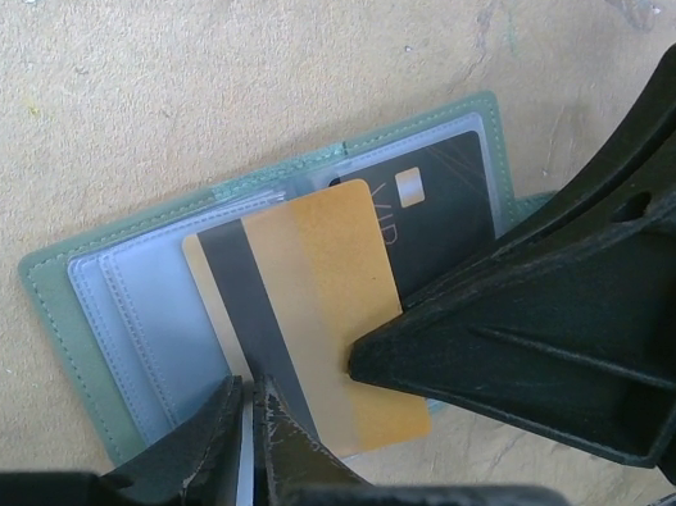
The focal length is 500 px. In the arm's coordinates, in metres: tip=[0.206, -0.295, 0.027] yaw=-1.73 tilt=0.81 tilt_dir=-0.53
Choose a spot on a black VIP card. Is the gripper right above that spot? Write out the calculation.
Black VIP card: at (431, 201)
Going straight down, the gripper lands at: (231, 374)
Offset right in the picture ≈ 0.066 m
Offset up in the picture ≈ 0.058 m
Picture right, in the arm's axes = (cos(yaw), sin(yaw)) = (cos(-1.73), sin(-1.73)) = (-0.159, -0.987)
Picture up, in the arm's axes = (-sin(yaw), cos(yaw)) = (0.987, -0.159)
Move = offset right * picture right + offset up * picture up = 0.066 * (-0.159, -0.987) + 0.058 * (0.987, -0.159) = (0.047, -0.074) m
Goal = tip + move = (0.206, -0.295) + (0.047, -0.074) = (0.253, -0.369) m
Length of the move = sqrt(0.047^2 + (-0.074)^2) = 0.088 m
Lined up (within 0.02 m)? 0.088 >= 0.02, so no
